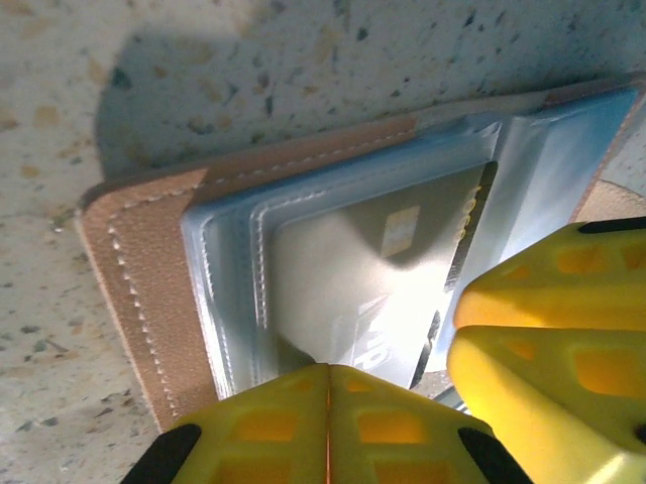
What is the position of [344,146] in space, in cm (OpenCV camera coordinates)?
(0.4, -1.7, 6.9)

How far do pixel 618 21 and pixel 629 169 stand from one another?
106 mm

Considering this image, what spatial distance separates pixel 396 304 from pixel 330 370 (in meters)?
0.03

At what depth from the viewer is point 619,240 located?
0.305 ft

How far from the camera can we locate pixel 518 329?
0.08 m

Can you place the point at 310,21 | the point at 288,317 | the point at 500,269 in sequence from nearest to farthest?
the point at 310,21
the point at 288,317
the point at 500,269

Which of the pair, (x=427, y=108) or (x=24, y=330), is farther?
(x=427, y=108)

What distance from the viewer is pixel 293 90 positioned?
6.1 cm

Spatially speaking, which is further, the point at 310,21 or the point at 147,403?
the point at 147,403

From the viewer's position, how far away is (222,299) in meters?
0.07

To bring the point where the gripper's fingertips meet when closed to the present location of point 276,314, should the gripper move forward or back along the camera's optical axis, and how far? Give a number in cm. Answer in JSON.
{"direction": "back", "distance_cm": 1.8}

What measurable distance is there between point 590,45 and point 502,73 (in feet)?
0.12

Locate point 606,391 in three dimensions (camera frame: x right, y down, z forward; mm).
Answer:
(51, 27, 70)

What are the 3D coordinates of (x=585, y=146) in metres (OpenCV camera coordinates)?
(0.076, -0.028, 0.113)

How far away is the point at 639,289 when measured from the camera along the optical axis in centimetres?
8.2

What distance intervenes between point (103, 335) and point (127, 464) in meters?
0.04

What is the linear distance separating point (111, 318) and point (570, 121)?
0.11 m

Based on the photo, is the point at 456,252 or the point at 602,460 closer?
the point at 602,460

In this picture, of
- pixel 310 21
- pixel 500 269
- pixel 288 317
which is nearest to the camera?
pixel 310 21

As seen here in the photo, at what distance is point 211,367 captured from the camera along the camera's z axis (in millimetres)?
79

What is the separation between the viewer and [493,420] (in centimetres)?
8.2

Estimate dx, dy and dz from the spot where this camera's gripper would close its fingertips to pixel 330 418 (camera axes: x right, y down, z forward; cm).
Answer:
(0.0, -0.4, -2.6)

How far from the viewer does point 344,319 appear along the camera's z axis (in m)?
0.09

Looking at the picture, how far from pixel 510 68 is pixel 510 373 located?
2.64 inches

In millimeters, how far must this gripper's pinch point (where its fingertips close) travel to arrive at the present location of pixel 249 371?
22

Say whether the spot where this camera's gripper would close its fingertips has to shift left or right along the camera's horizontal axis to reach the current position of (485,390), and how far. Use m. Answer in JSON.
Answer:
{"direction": "right", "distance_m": 0.033}

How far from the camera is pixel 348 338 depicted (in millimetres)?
95
